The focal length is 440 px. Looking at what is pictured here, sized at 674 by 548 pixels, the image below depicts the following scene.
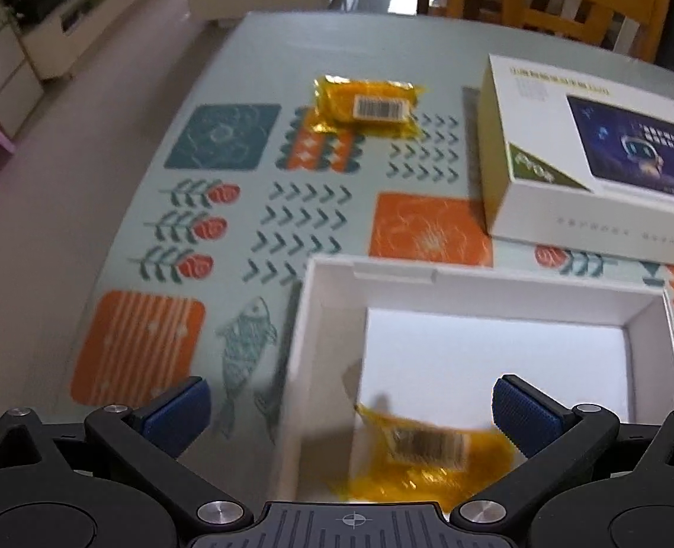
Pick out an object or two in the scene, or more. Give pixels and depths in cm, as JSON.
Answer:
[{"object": "open white box", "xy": [476, 284], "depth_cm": 27.1}, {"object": "printed tablet carton", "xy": [603, 160], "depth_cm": 30.4}]

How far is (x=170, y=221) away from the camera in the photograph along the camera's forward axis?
377mm

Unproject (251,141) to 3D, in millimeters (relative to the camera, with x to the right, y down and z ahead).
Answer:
(-86, -132, 424)

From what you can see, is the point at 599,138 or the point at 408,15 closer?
the point at 599,138

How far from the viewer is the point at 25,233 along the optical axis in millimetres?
1377

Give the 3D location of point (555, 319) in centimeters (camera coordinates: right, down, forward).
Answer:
(16.0, 3.3, 29.7)

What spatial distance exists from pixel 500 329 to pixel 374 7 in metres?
2.252

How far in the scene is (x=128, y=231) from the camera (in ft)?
1.227

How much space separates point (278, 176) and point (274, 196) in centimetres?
2.5

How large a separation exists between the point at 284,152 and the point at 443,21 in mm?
342

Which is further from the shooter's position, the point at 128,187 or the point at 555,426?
the point at 128,187

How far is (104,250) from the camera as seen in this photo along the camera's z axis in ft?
4.290

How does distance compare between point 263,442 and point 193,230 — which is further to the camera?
point 193,230

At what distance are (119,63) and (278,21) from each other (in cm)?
184.8

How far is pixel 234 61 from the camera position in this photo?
50.7 centimetres

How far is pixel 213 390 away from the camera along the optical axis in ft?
0.981

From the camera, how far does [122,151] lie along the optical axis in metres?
1.542

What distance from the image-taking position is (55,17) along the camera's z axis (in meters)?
1.648
